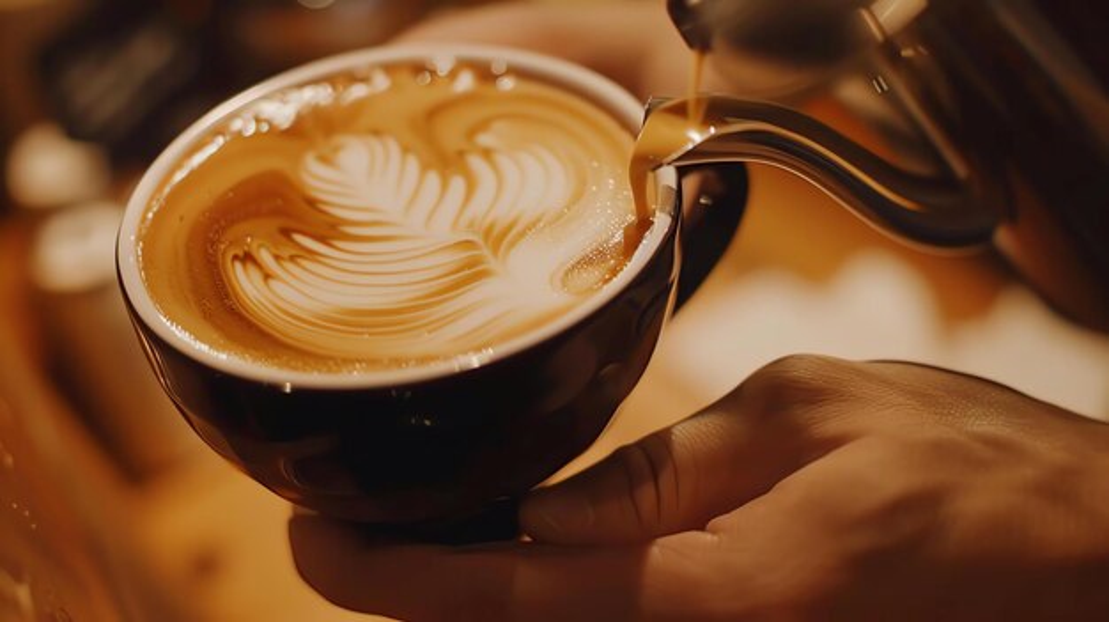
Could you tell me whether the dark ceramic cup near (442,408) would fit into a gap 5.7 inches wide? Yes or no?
Yes
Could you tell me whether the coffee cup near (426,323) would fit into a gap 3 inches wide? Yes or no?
No
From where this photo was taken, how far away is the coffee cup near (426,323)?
The z-distance from the camera to the coffee cup near (426,323) is 12.1 inches.
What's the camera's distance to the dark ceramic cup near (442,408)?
In this image, the depth of the dark ceramic cup near (442,408) is roughly 11.1 inches.
